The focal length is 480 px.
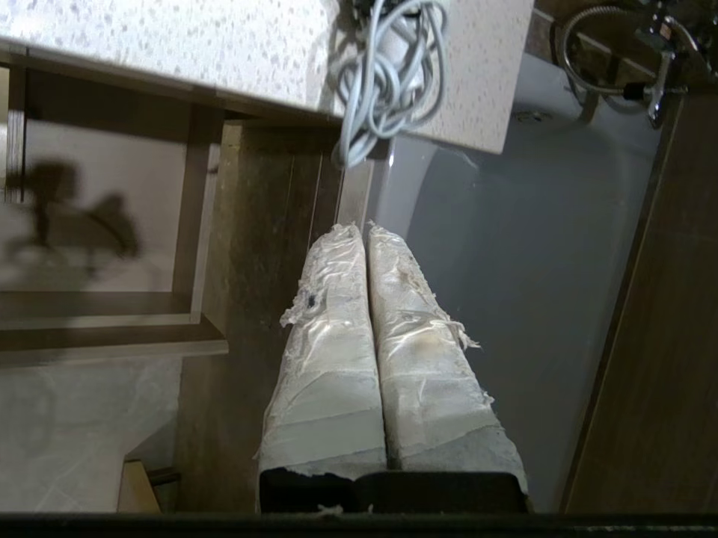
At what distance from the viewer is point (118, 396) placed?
0.960 m

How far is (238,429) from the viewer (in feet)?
2.596

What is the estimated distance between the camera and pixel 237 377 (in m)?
0.781

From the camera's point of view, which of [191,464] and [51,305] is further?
[191,464]

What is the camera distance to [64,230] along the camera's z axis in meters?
0.639

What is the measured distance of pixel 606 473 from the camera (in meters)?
1.045

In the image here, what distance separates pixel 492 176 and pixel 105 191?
2.452 feet

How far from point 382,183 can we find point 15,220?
481 mm

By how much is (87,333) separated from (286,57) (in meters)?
0.514

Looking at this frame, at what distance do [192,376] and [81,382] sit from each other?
21.2 cm

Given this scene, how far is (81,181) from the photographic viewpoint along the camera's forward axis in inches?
25.08

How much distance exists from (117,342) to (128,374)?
1.257 ft

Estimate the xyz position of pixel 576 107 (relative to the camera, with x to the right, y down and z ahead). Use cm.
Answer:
(31.6, -23.5, 72.7)

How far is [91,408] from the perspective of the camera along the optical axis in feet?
3.058

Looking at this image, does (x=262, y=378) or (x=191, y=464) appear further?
(x=191, y=464)

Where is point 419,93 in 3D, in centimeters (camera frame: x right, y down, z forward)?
(4.2, -12.2, 34.0)

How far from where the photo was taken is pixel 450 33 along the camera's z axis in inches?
14.45

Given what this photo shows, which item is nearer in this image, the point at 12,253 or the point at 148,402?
the point at 12,253

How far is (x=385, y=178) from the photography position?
55.7 centimetres

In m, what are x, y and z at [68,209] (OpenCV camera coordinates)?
(-0.398, -0.082, 0.636)

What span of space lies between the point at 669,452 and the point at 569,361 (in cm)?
23.5
